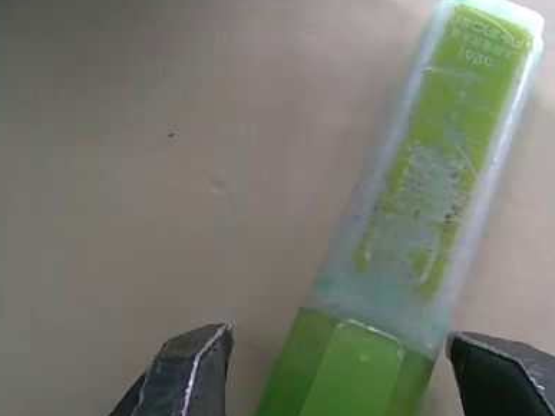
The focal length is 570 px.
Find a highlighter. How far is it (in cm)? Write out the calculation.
Location: (400, 273)
Endpoints: (338, 239), (459, 290)
Span in pixels = sqrt((459 - 338)**2 + (290 - 239)**2) = 131 px
Actual span ~ 2.3 cm
Depth = focal length * actual span / span in pixels = 570 * 2.3 / 131 = 10.0 cm
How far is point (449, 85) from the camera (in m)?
0.106
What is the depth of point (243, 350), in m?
0.103
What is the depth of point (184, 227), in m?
0.110
